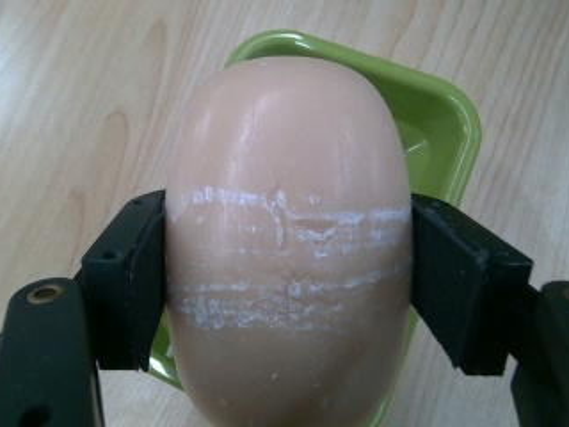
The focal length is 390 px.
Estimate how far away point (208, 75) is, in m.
0.18
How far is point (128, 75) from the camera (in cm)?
18.5
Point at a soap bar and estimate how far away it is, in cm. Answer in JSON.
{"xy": [287, 241], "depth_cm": 7.0}
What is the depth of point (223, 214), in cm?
7.2
